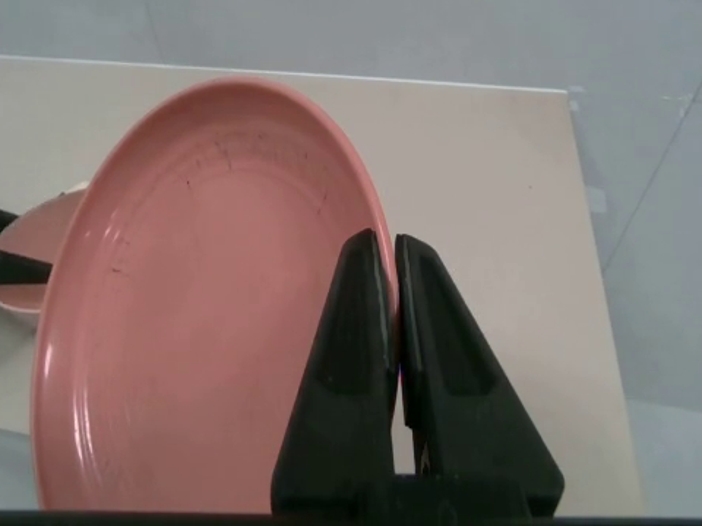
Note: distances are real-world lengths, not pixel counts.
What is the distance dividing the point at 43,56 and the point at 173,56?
0.805 feet

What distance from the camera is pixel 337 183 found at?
14.3 centimetres

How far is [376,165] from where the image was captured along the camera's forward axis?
60.4 centimetres

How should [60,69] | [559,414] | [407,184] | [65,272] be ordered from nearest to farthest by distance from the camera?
[65,272]
[559,414]
[407,184]
[60,69]

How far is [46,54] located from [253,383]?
0.89 meters

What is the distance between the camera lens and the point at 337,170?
14.2 centimetres

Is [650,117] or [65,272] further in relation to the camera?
[650,117]

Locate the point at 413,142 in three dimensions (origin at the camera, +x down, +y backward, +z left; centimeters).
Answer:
(-16.2, -63.8, -8.3)

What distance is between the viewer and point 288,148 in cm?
15.9

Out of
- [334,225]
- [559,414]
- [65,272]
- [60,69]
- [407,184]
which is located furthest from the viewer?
[60,69]

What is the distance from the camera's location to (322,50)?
693mm

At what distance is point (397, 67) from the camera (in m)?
0.69

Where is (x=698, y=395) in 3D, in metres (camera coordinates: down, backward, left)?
(0.330, -1.180, -0.865)

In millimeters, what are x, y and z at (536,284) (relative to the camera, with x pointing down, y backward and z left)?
(21, -478, -185)

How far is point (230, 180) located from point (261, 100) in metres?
0.03

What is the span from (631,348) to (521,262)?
30.27 inches

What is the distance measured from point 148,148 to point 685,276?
1001 millimetres

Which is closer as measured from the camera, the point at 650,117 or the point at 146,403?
the point at 146,403

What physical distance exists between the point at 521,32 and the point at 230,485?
657mm

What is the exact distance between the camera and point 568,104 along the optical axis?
668 mm

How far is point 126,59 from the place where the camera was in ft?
2.54

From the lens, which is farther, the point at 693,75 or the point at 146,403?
the point at 693,75

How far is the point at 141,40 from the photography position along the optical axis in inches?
29.21
